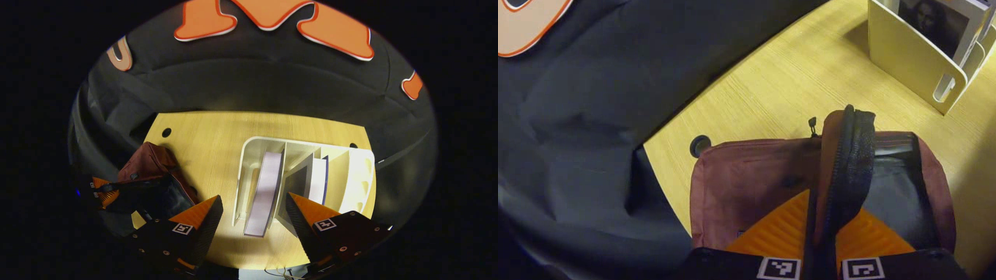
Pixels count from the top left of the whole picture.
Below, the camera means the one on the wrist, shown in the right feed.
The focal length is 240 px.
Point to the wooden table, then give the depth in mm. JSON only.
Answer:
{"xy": [784, 82], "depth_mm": 496}

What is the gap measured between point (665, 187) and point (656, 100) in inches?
8.77

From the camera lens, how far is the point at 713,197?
0.371 m

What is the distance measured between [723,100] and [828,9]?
15.88 inches

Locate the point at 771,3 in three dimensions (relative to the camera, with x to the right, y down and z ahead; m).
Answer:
(0.033, -0.305, 0.391)

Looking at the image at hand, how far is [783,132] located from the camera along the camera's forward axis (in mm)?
459

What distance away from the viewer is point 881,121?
15.15 inches

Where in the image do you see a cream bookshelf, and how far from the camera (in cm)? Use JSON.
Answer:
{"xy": [913, 57], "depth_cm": 29.7}

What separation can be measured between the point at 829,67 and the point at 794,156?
0.268 meters

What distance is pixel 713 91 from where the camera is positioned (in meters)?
0.567

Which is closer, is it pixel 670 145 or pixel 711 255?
pixel 711 255

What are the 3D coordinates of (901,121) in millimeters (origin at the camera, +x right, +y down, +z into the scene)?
(285, -30, 368)

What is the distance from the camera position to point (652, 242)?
0.528 metres

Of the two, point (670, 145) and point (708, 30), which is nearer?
point (708, 30)

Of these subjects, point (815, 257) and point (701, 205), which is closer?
point (815, 257)

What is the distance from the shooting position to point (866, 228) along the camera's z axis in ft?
0.317

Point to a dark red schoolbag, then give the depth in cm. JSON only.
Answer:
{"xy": [744, 186], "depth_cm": 35.8}

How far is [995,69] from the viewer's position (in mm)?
284

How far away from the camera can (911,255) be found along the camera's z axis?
63mm
